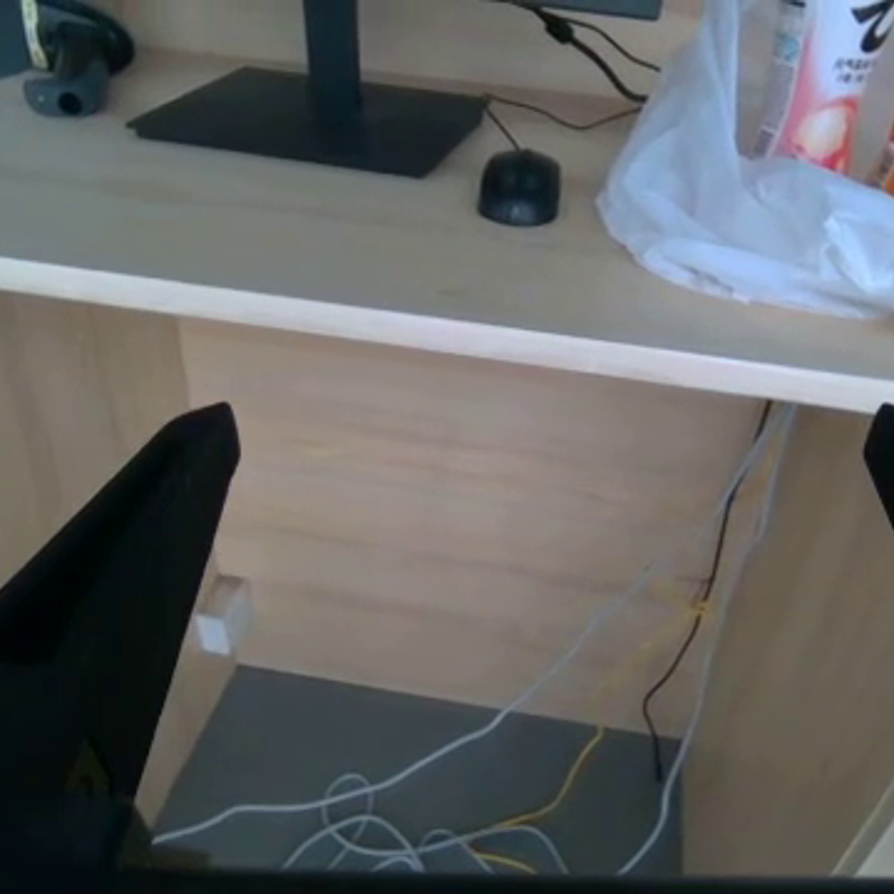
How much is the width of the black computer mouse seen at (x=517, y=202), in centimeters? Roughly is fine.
5
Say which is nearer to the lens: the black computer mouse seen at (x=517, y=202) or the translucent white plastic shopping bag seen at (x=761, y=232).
translucent white plastic shopping bag
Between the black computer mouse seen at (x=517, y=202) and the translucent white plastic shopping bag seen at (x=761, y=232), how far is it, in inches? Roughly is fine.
6
